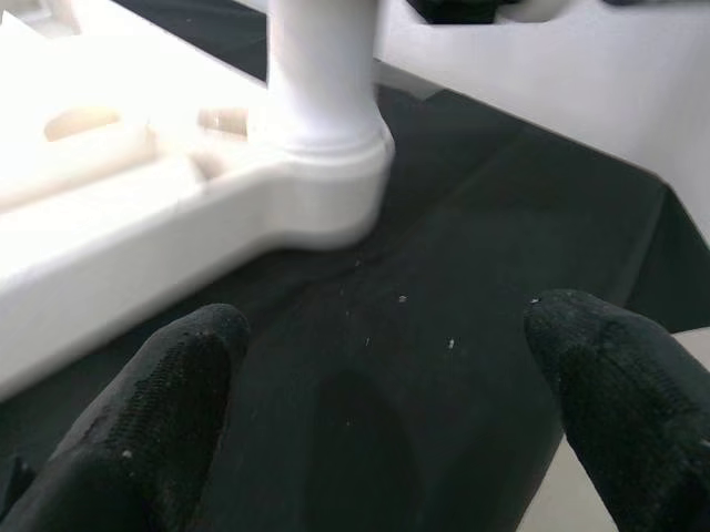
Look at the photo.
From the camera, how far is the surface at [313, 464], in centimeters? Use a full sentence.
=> The z-distance from the camera to the surface at [313, 464] is 15.3 cm.
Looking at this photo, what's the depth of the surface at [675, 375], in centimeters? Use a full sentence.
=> In camera coordinates, the surface at [675, 375] has a depth of 6.5 cm.
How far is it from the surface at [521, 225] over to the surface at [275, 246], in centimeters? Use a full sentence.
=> The estimated distance from the surface at [275, 246] to the surface at [521, 225] is 14.8 cm.
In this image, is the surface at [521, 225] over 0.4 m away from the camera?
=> No.
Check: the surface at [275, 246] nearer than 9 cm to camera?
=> No.
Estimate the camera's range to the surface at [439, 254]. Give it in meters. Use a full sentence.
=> In camera coordinates, the surface at [439, 254] has a depth of 0.244 m.
